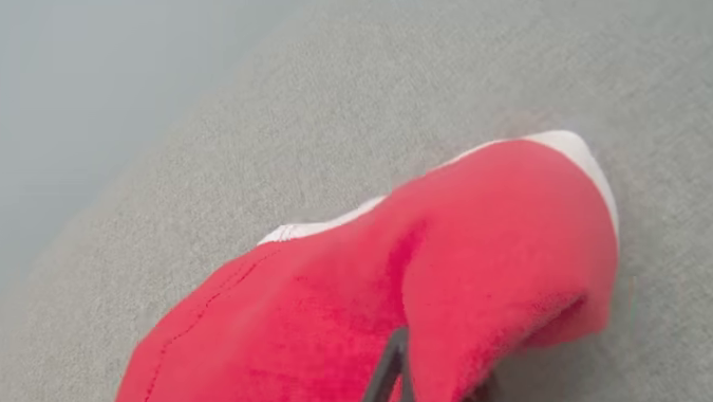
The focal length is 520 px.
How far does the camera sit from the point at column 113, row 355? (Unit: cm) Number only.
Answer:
28.5
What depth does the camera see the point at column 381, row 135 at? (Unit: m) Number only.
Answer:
0.249
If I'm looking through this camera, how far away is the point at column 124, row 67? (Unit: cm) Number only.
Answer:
70.6
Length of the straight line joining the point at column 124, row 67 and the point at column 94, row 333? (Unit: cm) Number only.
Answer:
47.1
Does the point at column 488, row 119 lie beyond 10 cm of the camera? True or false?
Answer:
True.
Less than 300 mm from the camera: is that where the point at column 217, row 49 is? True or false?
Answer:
False.
